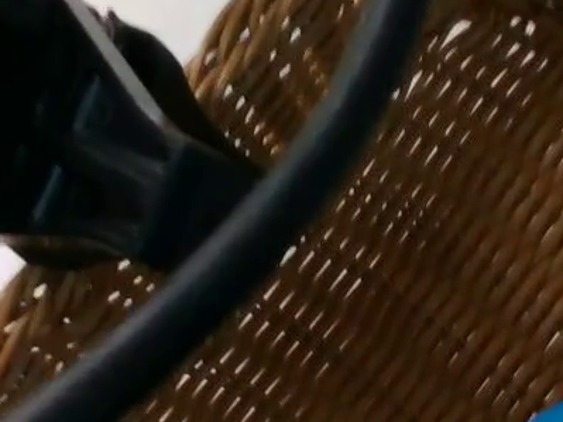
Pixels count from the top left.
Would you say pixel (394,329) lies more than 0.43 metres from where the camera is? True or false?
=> false
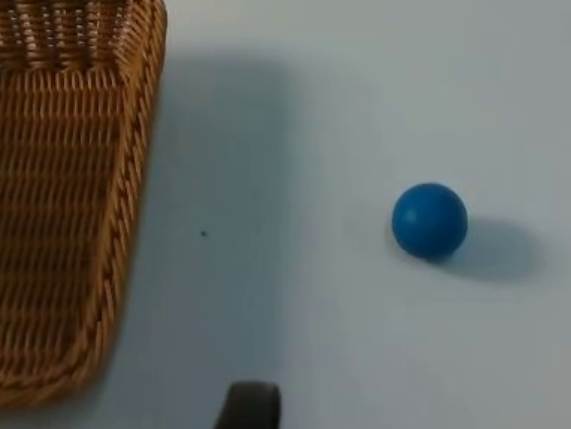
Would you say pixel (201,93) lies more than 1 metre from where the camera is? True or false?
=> false
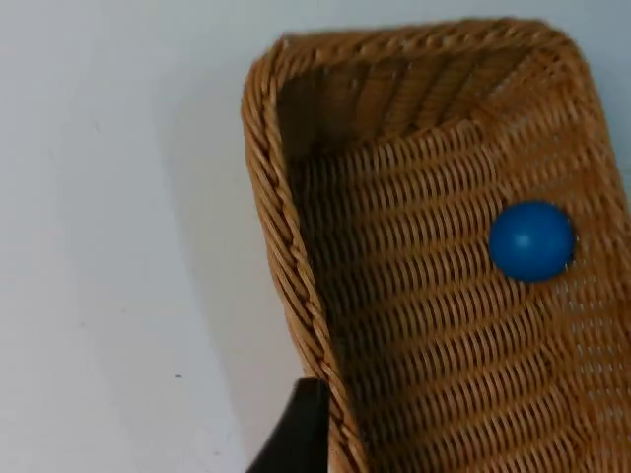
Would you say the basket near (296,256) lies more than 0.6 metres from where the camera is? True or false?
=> false
